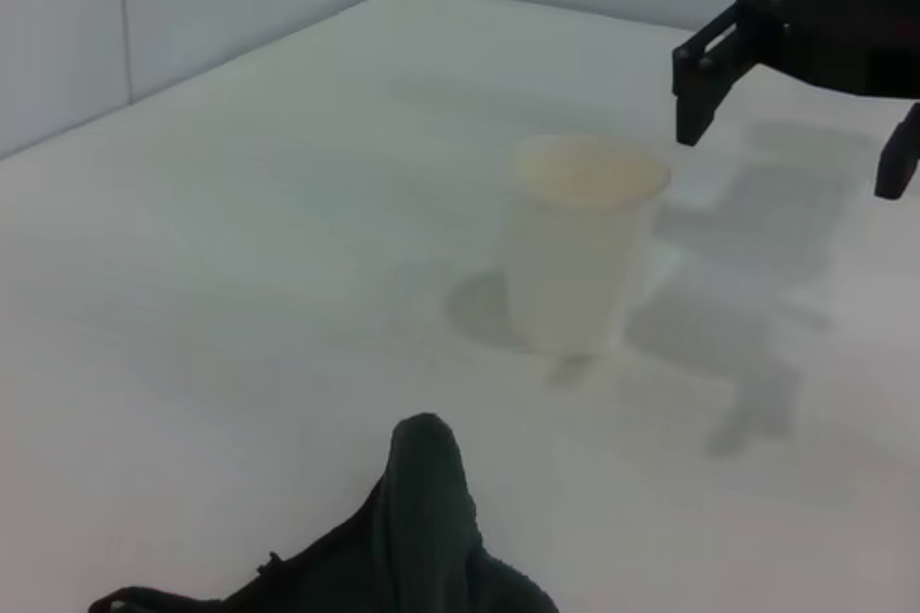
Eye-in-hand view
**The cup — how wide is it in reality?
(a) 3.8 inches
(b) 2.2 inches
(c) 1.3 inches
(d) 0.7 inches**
b

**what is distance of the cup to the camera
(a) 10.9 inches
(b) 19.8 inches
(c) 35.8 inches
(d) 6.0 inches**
b

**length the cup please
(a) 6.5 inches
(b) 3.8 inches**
b

